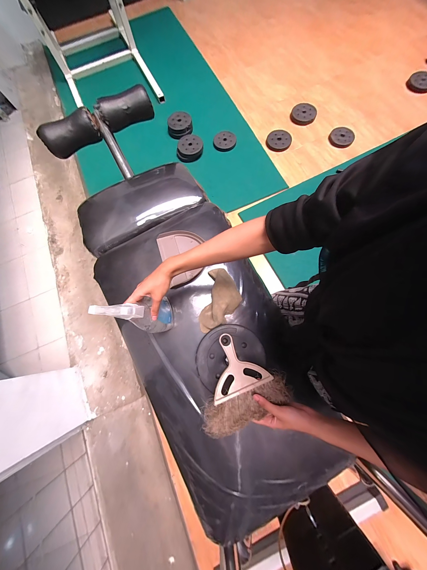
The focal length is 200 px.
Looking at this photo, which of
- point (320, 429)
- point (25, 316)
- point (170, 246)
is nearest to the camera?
point (320, 429)

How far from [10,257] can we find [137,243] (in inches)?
66.18

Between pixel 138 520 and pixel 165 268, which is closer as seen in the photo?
pixel 165 268

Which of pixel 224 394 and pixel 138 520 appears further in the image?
pixel 138 520

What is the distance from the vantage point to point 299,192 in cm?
141.0

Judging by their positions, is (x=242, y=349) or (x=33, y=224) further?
(x=33, y=224)

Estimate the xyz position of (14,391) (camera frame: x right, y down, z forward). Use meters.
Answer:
(-0.731, 0.390, 0.749)

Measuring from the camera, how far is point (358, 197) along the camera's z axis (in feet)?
0.692

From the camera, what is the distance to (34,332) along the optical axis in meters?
1.423

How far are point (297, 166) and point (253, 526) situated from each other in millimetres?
1749

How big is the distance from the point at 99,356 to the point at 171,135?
1.653 metres

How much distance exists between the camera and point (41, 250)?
1.644 m

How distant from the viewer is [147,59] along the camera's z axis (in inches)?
74.49

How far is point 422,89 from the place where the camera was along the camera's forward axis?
139.4cm

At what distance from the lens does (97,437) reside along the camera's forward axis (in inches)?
41.28

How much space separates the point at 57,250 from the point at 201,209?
116.0cm

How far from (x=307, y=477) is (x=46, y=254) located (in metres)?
2.048

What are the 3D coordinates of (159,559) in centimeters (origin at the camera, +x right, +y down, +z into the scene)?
(-23.4, 119.2, 88.7)

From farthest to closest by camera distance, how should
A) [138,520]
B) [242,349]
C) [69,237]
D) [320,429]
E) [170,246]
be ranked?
1. [69,237]
2. [138,520]
3. [170,246]
4. [242,349]
5. [320,429]

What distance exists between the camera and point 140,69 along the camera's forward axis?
5.903 ft

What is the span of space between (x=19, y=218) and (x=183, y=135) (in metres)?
1.532

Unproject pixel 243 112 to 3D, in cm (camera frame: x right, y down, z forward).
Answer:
(23.5, -135.5, 160.6)

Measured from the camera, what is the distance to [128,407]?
1.118 metres
